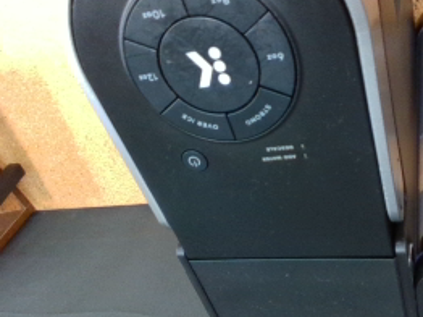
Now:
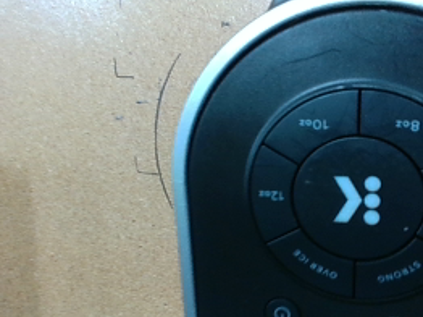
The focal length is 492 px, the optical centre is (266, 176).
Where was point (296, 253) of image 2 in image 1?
[184, 116]
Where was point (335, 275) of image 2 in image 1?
[216, 127]
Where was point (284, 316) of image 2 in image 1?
[196, 162]
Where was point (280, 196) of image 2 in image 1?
[154, 77]
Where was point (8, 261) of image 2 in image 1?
[53, 147]
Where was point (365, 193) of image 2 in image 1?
[212, 61]
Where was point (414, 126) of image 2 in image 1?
[225, 0]
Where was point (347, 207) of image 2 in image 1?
[204, 75]
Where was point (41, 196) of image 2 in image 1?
[56, 87]
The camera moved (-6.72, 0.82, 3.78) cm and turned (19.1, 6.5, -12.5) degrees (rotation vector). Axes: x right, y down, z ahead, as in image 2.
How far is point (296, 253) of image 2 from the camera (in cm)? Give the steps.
In image 1: (184, 116)
Lens distortion: small
Without the rotation = (184, 116) rotated by (-19.1, -6.5, 12.5) degrees = (121, 258)
Shift in x = 121 - 296 = -175 px
Pixels from centre = 121 - 266 = -145 px
Depth = (focal length × move right - pixels from centre × move ahead) / shift = (492 × (-6.72) - (-145) × 3.78) / (-175) = (-3306.24 - (-548.1)) / (-175) = -2758.14 / (-175) = 15.8 cm
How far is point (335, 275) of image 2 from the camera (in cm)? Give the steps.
In image 1: (216, 127)
Lens distortion: small
Without the rotation = (216, 127) rotated by (-19.1, -6.5, 12.5) degrees = (151, 276)
Shift in x = 151 - 335 = -184 px
Pixels from centre = 151 - 266 = -115 px
Depth = (focal length × move right - pixels from centre × move ahead) / shift = (492 × (-6.72) - (-115) × 3.78) / (-184) = (-3306.24 - (-434.7)) / (-184) = -2871.54 / (-184) = 15.6 cm
